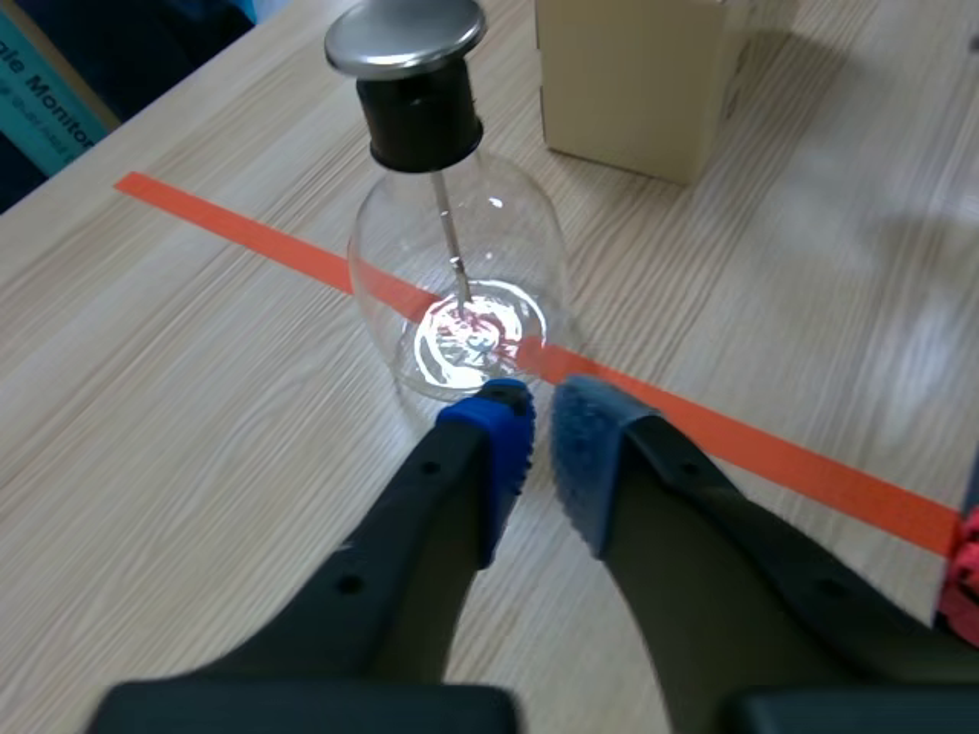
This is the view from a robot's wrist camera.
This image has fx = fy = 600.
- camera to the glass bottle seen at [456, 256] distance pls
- 23cm.
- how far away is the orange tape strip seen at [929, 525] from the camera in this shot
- 23cm.
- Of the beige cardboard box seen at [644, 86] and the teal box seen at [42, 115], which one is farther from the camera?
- The teal box.
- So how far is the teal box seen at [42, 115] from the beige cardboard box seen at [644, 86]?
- 47cm.
